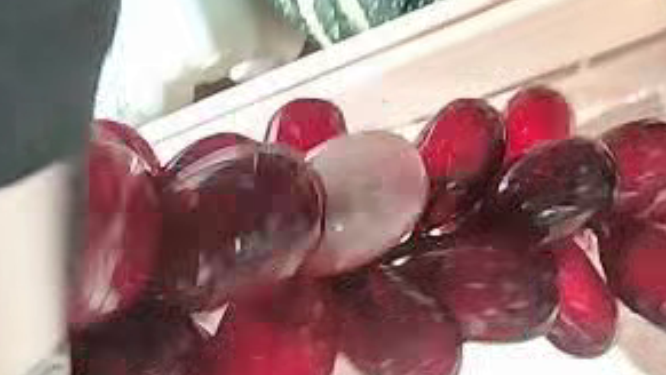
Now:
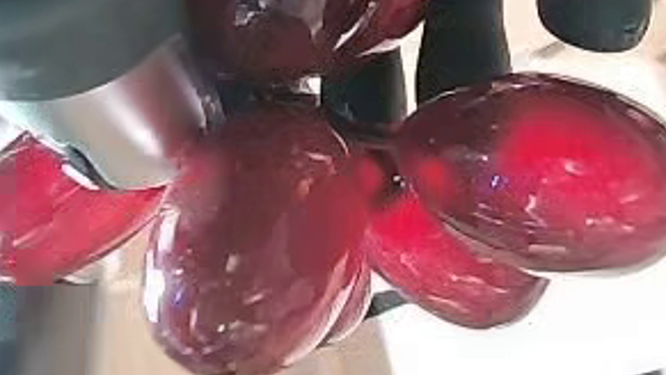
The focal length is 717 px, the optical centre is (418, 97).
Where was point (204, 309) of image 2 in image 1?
moved
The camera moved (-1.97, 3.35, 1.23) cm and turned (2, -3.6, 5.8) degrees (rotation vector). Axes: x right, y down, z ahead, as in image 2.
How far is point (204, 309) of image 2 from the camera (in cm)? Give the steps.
Match in image 1: it moved, so can't triangulate
Depth: about 8.4 cm
